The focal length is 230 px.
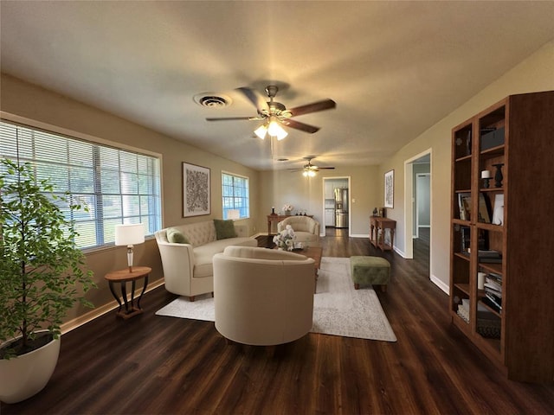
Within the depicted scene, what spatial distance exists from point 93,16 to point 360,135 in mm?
3675

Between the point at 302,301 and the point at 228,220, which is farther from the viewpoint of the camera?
the point at 228,220

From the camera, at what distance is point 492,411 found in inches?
56.2

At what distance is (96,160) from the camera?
283 centimetres

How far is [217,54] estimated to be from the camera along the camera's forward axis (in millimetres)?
1754

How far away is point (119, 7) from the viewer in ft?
4.32

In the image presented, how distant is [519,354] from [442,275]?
183 cm

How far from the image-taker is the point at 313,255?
3600 millimetres

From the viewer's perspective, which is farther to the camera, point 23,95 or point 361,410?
point 23,95

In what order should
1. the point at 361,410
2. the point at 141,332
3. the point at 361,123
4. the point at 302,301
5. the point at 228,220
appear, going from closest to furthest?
the point at 361,410
the point at 302,301
the point at 141,332
the point at 361,123
the point at 228,220

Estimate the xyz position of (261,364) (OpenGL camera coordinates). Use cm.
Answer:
(-12, -126, -186)

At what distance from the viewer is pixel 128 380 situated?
5.59 ft

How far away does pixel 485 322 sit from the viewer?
2010 mm

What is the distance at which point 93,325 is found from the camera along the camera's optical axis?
97.3 inches

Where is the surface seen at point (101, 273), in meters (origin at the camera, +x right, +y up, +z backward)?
(-2.09, -0.79, -2.77)

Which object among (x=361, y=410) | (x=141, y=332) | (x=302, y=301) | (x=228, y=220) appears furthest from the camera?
(x=228, y=220)

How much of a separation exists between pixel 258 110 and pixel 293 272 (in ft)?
6.13

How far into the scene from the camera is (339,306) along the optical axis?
9.25 feet

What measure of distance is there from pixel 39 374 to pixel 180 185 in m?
3.15

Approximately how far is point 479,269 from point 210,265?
2844 millimetres

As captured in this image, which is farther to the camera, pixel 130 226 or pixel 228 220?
pixel 228 220

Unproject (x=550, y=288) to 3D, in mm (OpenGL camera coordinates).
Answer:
(1905, -563, -1615)

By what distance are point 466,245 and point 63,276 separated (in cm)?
409
